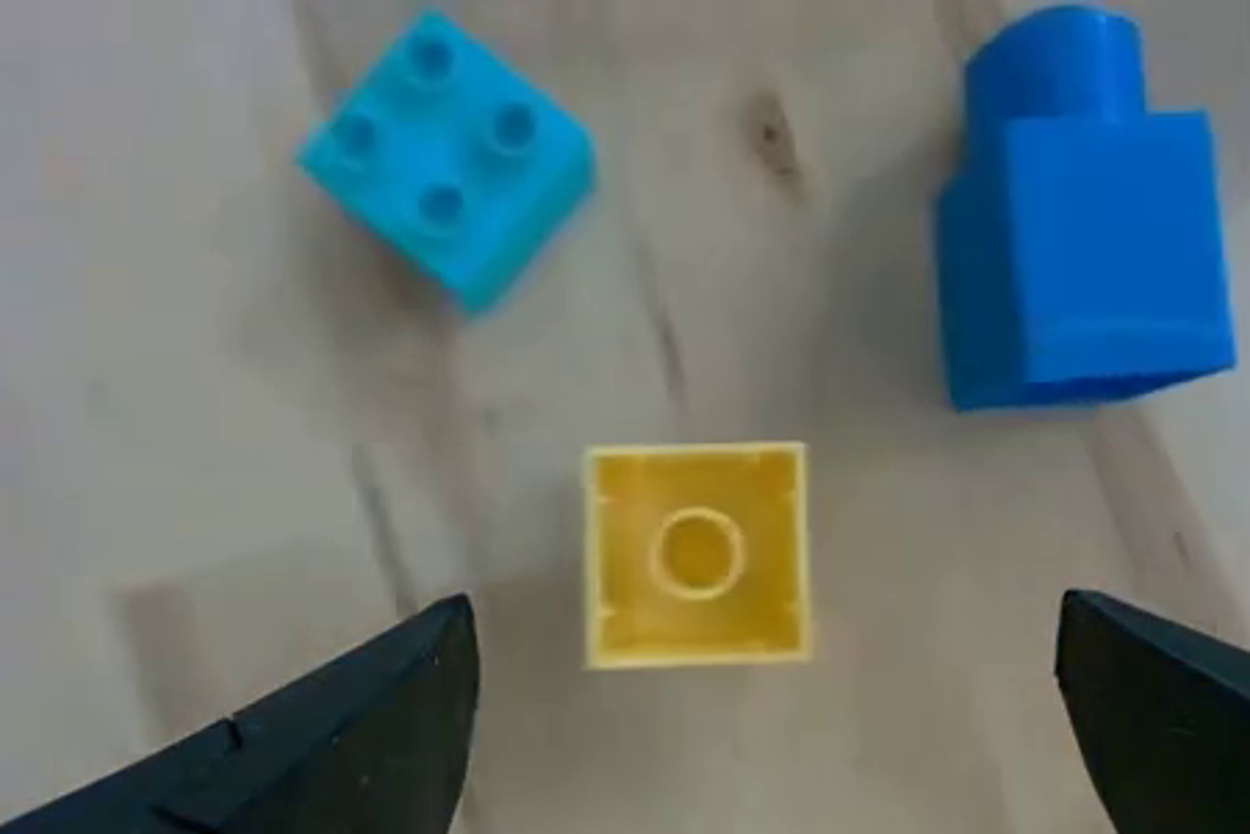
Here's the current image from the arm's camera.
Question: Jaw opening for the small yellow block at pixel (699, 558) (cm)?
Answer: 3.2 centimetres

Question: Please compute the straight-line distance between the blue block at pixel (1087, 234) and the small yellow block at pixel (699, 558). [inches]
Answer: 2.8 inches

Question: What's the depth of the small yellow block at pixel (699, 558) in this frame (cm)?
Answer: 13.3 centimetres

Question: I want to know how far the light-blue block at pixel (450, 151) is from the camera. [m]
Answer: 0.137 metres

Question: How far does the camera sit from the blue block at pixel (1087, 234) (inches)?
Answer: 5.0 inches

